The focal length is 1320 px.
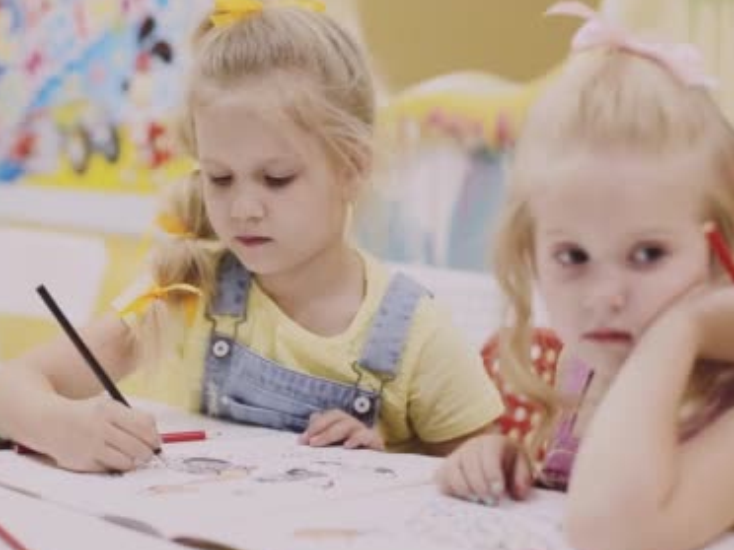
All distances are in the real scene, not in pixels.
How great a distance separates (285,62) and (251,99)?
6cm

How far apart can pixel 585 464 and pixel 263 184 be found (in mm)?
542

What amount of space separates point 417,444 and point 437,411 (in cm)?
6

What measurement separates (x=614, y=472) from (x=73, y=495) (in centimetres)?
39

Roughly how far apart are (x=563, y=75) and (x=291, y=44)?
430 mm

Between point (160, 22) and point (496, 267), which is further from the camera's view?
point (160, 22)

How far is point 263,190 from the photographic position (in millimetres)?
1294

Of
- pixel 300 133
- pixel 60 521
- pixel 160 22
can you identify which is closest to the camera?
pixel 60 521

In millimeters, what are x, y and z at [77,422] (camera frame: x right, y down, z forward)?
(-238, 122, 1076)

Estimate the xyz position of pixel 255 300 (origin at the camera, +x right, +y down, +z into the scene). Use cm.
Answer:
(-12, 3, 141)

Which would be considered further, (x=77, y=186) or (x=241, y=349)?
(x=77, y=186)

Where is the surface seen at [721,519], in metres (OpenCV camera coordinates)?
(0.23, 0.16, 0.86)

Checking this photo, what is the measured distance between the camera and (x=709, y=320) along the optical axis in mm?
888

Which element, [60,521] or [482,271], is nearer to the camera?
[60,521]

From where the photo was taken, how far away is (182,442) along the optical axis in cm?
119

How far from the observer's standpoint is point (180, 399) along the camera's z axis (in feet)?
4.68

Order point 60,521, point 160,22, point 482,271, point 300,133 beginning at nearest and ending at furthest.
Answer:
point 60,521
point 300,133
point 482,271
point 160,22

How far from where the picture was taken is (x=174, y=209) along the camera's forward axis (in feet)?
4.80

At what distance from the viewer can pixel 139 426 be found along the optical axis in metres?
1.07

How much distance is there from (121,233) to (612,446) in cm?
192

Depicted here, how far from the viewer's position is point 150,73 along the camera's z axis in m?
2.56

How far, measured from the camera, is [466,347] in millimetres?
1389

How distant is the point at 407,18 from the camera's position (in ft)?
6.93
